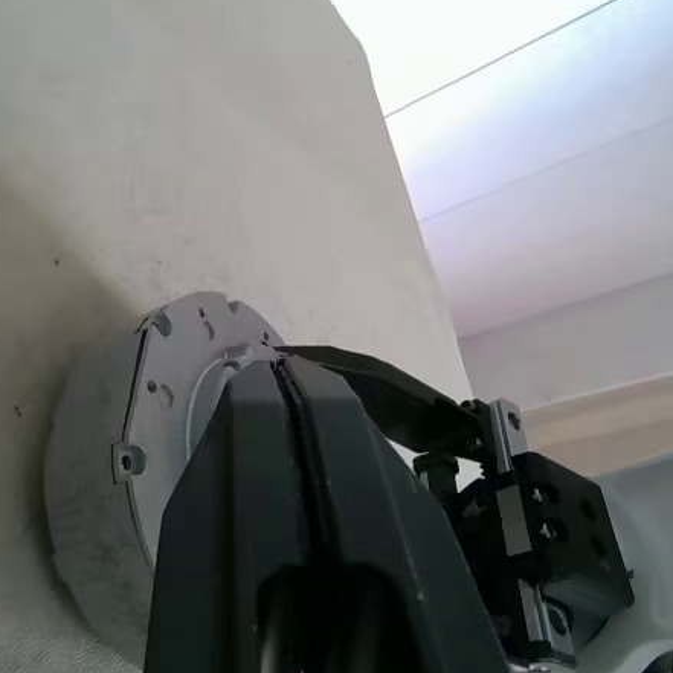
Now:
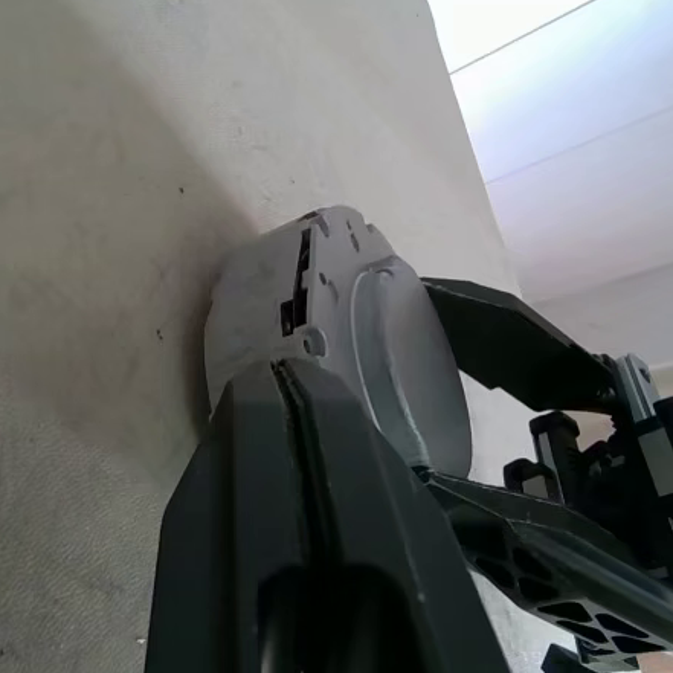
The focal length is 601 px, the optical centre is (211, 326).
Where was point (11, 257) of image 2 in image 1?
out of view
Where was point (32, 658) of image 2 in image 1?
out of view
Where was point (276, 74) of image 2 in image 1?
[179, 134]
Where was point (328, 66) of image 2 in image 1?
[243, 120]
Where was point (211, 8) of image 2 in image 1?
[105, 76]
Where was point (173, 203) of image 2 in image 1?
[43, 277]
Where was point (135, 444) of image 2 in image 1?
out of view
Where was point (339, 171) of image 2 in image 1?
[248, 225]
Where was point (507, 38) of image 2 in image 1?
[443, 81]
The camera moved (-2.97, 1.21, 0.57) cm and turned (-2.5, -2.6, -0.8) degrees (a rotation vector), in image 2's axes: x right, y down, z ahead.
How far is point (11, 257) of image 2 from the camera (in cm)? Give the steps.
Match in image 1: out of view, so can't triangulate
Depth ≈ 11.7 cm
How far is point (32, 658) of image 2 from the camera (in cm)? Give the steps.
Match in image 1: out of view, so can't triangulate
Depth ≈ 9.8 cm
